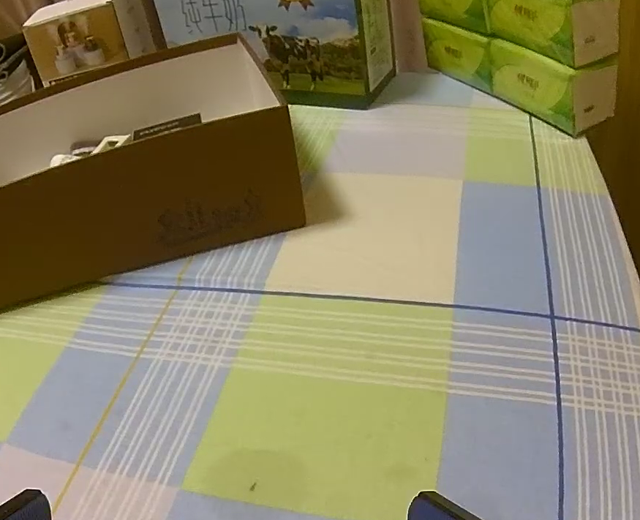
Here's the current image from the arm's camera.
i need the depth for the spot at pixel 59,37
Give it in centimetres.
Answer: About 62 centimetres.
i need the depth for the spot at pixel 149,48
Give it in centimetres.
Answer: About 74 centimetres.
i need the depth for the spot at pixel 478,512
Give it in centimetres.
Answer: About 27 centimetres.
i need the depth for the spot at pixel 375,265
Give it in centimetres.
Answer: About 43 centimetres.
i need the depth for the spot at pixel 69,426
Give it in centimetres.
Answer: About 34 centimetres.
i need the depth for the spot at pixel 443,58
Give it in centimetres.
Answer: About 70 centimetres.
